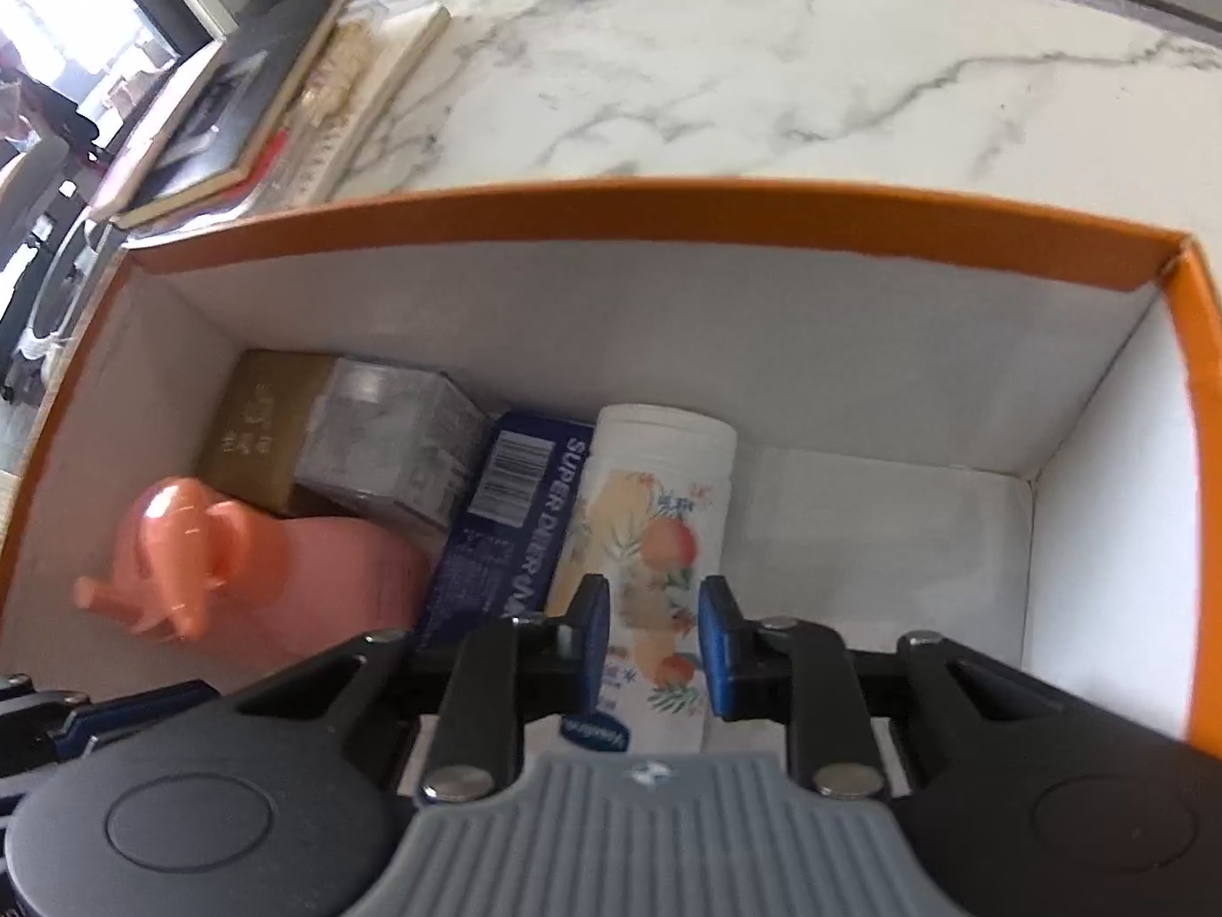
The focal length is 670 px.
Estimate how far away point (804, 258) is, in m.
0.12
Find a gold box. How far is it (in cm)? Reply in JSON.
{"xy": [256, 423], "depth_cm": 20.3}
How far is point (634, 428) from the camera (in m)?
0.18
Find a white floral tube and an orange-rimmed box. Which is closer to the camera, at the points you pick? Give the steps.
White floral tube: at (658, 494), depth ≈ 17.8 cm
Orange-rimmed box: at (667, 211), depth ≈ 11.4 cm
Depths: 11.4 < 17.8
Answer: orange-rimmed box
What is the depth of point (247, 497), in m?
0.19
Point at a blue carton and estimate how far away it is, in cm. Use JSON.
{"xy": [508, 512], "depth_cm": 20.1}
